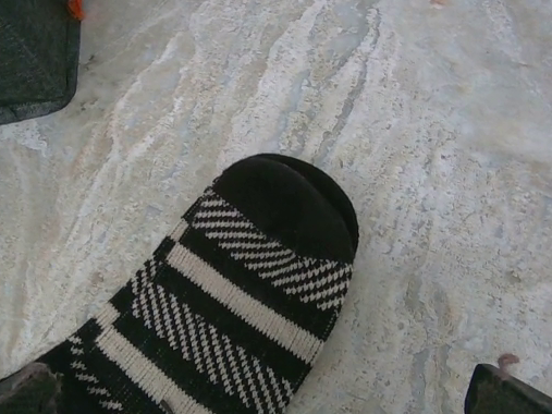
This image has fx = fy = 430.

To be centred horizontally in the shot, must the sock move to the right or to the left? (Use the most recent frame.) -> Right.
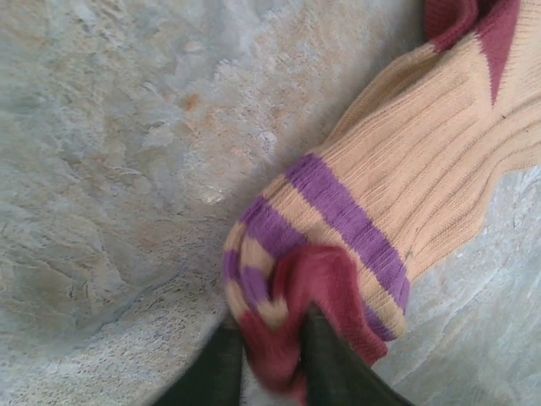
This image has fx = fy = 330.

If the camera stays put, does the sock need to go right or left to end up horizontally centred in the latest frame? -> Left.
